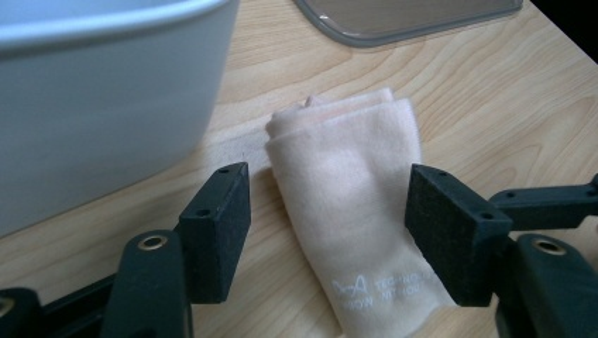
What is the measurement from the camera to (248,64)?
0.545ft

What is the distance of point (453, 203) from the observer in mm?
73

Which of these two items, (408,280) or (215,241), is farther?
(408,280)

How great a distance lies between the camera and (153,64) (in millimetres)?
65

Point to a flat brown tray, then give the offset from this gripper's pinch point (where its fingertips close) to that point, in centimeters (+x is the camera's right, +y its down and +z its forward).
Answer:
[408,14], offset (8.0, -13.5, 13.7)

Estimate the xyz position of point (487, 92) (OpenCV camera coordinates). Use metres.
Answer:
(0.149, -0.061, 0.241)

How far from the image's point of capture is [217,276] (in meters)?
0.067

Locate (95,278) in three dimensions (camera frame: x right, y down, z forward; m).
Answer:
(-0.067, 0.036, 0.099)

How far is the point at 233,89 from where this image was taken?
0.155 m

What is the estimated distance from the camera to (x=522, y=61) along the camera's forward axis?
0.950 feet

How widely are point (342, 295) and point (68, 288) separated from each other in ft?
0.285

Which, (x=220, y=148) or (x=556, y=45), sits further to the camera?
(x=556, y=45)

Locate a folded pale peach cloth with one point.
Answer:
(353,196)

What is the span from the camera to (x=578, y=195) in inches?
4.89

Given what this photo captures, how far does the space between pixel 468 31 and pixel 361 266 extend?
276mm

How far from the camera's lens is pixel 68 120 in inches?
2.55

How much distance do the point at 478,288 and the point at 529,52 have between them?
33.7 cm

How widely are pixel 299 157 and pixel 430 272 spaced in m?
0.062

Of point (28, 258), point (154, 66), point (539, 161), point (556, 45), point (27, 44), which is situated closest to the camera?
point (27, 44)

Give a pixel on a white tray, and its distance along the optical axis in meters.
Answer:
(92, 106), 0.065 meters
